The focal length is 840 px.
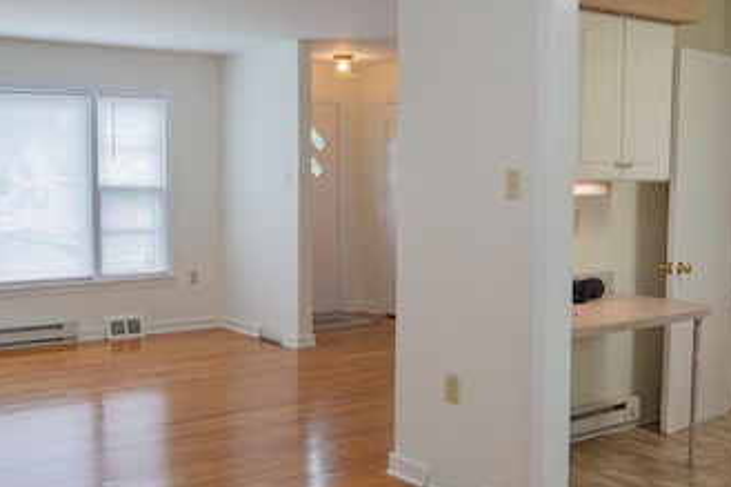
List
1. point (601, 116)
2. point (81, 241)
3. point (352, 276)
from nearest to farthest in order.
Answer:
point (601, 116) < point (81, 241) < point (352, 276)

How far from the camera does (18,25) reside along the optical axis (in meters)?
5.81

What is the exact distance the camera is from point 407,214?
3.72m

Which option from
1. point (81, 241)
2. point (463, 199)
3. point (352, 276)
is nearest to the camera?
point (463, 199)

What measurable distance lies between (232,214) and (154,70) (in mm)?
1436

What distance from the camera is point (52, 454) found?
4.07 meters

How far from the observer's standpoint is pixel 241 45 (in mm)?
6879

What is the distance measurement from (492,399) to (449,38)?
1475 mm

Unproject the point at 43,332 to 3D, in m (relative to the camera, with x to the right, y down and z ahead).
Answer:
(-2.61, 0.72, 6.66)

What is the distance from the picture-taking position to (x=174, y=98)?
24.0 ft

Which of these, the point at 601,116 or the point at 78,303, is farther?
the point at 78,303

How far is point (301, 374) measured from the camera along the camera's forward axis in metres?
5.87

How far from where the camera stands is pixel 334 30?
612cm

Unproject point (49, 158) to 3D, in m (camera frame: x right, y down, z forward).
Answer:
(-2.57, -0.69, 6.69)

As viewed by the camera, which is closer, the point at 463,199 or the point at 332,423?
the point at 463,199

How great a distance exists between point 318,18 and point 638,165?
2.44 meters

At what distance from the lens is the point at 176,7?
5.22m

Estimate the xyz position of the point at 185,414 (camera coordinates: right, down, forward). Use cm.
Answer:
(-105, 99, 481)

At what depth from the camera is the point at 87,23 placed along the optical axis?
5744 millimetres

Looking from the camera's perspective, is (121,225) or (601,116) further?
(121,225)

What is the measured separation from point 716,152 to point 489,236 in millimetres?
2006

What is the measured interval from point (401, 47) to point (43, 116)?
4.03 metres

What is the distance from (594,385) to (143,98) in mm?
4536
